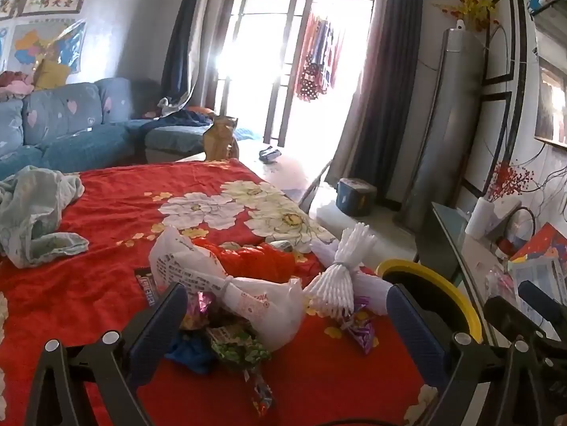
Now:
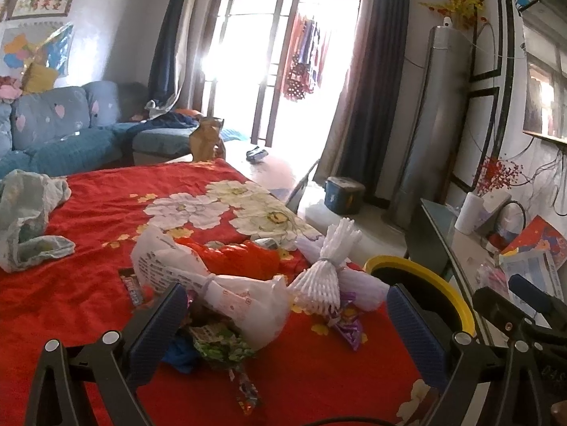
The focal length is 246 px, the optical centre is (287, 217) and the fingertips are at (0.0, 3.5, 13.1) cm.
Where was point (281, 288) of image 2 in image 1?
[297, 292]
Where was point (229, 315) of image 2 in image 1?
[246, 317]
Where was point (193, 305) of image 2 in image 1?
[211, 306]
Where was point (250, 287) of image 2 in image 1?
[268, 290]
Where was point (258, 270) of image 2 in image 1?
[274, 272]
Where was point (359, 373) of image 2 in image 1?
[370, 377]
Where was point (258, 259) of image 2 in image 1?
[273, 261]
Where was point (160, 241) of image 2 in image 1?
[179, 243]
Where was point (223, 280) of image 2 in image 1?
[241, 282]
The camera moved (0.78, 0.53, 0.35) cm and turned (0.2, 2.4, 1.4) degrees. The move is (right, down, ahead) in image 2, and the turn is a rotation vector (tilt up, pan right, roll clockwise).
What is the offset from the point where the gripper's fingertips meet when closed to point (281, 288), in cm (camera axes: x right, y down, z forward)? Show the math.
Match in image 1: (297, 292)
Lens distortion: small
Corrected for the turn = (297, 292) rotated by (-0.2, -2.4, -1.4) degrees = (289, 293)
Disparity in x = 289 - 281 = 8 px, too small to triangulate
Estimated depth ≈ 23.1 cm
Right of the camera ≈ -0.6 cm
Down from the camera ≈ 6.9 cm
From the fingertips = (right, down, depth) - fingertips = (-0.6, 6.9, 23.1) - (0.0, 3.5, 13.1) = (-0.6, 3.4, 10.0) cm
Between the fingers? no
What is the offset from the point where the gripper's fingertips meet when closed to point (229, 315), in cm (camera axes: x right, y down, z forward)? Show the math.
Match in image 1: (246, 317)
Lens distortion: too large to triangulate
Estimated depth ≈ 19.3 cm
Right of the camera ≈ -5.0 cm
Down from the camera ≈ 8.3 cm
From the fingertips = (right, down, depth) - fingertips = (-5.0, 8.3, 19.3) - (0.0, 3.5, 13.1) = (-5.0, 4.8, 6.2) cm
Between the fingers? no
